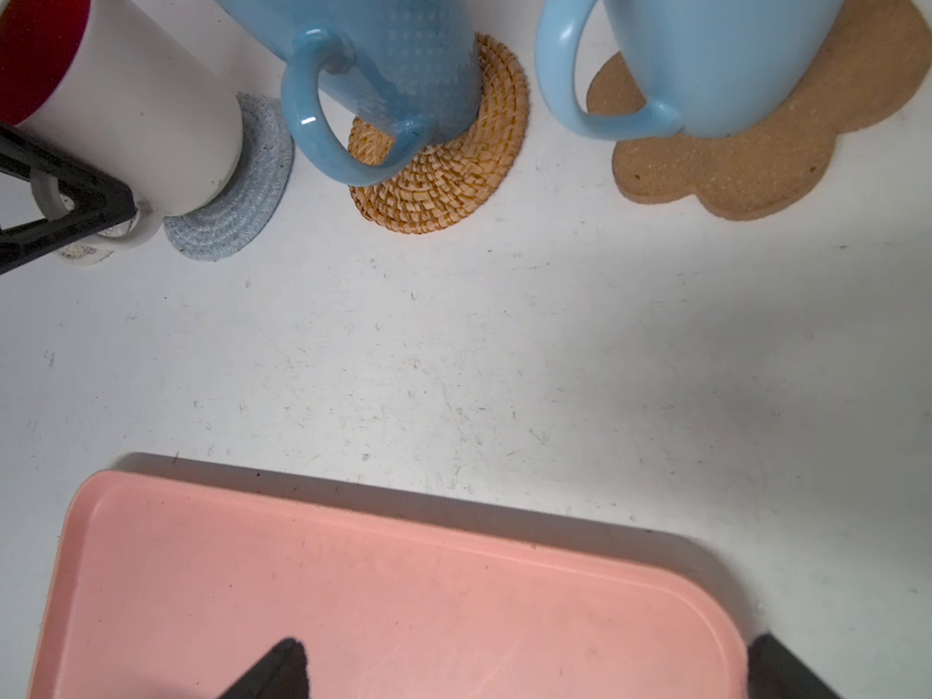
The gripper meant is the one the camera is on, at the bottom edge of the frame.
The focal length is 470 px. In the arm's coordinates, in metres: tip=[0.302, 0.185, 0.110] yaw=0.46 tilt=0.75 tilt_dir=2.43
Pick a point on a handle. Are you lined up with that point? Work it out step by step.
Handle: at (550, 48)
Going straight down, the gripper lands at: (612, 586)
Error right in the image ~ 0.005 m (measured in the arm's xy plane; from this camera angle, the point appears left of the landing spot)
Error up in the image ~ 0.137 m
Image right, in the arm's axes = (cos(yaw), sin(yaw)) = (cos(0.46), sin(0.46)) = (0.896, 0.444)
Image up, in the arm's axes = (-sin(yaw), cos(yaw)) = (-0.444, 0.896)
Move = error right * image right + error up * image up = 0.005 * (0.896, 0.444) + 0.137 * (-0.444, 0.896) = (-0.056, 0.125) m
New position = tip + move = (0.302, 0.185) + (-0.056, 0.125) = (0.246, 0.310) m
Distance to move = sqrt((-0.056)**2 + 0.125**2) = 0.137 m
Lined up (within 0.02 m)? 0.137 >= 0.02, so no
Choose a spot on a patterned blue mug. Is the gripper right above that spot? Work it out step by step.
Patterned blue mug: at (372, 36)
Going straight down, the gripper lands at: (612, 586)
Error right in the image ~ -0.067 m
Error up in the image ~ 0.183 m
Image right, in the arm's axes = (cos(yaw), sin(yaw)) = (cos(0.46), sin(0.46)) = (0.896, 0.444)
Image up, in the arm's axes = (-sin(yaw), cos(yaw)) = (-0.444, 0.896)
Move = error right * image right + error up * image up = -0.067 * (0.896, 0.444) + 0.183 * (-0.444, 0.896) = (-0.141, 0.134) m
New position = tip + move = (0.302, 0.185) + (-0.141, 0.134) = (0.161, 0.319) m
Distance to move = sqrt((-0.141)**2 + 0.134**2) = 0.195 m
Lined up (within 0.02 m)? 0.195 >= 0.02, so no
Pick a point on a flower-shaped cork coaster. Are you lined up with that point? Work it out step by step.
Flower-shaped cork coaster: at (752, 172)
Going straight down, the gripper lands at: (612, 586)
Error right in the image ~ 0.062 m
Error up in the image ~ 0.150 m
Image right, in the arm's axes = (cos(yaw), sin(yaw)) = (cos(0.46), sin(0.46)) = (0.896, 0.444)
Image up, in the arm's axes = (-sin(yaw), cos(yaw)) = (-0.444, 0.896)
Move = error right * image right + error up * image up = 0.062 * (0.896, 0.444) + 0.150 * (-0.444, 0.896) = (-0.011, 0.162) m
New position = tip + move = (0.302, 0.185) + (-0.011, 0.162) = (0.291, 0.347) m
Distance to move = sqrt((-0.011)**2 + 0.162**2) = 0.162 m
Lined up (within 0.02 m)? 0.162 >= 0.02, so no
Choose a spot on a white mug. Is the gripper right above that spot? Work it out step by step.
White mug: at (81, 72)
Going straight down, the gripper lands at: (612, 586)
Error right in the image ~ -0.209 m
Error up in the image ~ 0.200 m
Image right, in the arm's axes = (cos(yaw), sin(yaw)) = (cos(0.46), sin(0.46)) = (0.896, 0.444)
Image up, in the arm's axes = (-sin(yaw), cos(yaw)) = (-0.444, 0.896)
Move = error right * image right + error up * image up = -0.209 * (0.896, 0.444) + 0.200 * (-0.444, 0.896) = (-0.276, 0.086) m
New position = tip + move = (0.302, 0.185) + (-0.276, 0.086) = (0.026, 0.271) m
Distance to move = sqrt((-0.276)**2 + 0.086**2) = 0.289 m
Lined up (within 0.02 m)? 0.289 >= 0.02, so no
